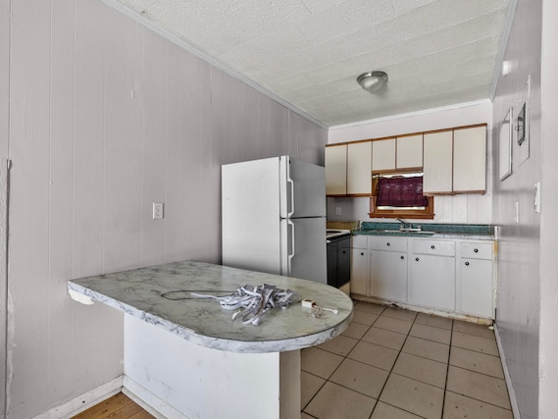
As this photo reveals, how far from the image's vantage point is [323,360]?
223cm

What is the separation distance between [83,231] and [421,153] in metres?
3.49

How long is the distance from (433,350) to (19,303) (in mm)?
2917

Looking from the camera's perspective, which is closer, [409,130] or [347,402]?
[347,402]

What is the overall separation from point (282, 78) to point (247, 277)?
84.5 inches

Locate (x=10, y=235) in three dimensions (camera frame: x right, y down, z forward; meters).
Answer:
(-1.36, 0.13, 1.49)

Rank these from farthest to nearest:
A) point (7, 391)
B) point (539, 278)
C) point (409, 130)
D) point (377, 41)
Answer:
point (409, 130), point (377, 41), point (7, 391), point (539, 278)

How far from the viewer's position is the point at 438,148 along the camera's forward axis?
326 cm

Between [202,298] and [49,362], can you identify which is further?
[49,362]

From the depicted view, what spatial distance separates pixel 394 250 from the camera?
3.34 meters

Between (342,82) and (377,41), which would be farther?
(342,82)

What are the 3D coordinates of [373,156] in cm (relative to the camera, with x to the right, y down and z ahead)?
(130, -73, 373)

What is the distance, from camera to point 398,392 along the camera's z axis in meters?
1.82

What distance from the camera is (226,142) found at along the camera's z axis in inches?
104

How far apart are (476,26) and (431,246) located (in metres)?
2.14

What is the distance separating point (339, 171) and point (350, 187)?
0.30 metres

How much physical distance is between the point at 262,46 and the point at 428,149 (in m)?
2.31

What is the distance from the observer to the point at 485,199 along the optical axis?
3235mm

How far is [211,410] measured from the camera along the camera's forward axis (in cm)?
141

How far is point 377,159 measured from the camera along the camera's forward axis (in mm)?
3694

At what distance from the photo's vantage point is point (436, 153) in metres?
3.27

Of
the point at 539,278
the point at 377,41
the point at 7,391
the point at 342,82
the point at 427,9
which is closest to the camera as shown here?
the point at 539,278

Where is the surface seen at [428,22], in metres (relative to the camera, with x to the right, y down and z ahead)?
(1.09, -1.36, 1.95)
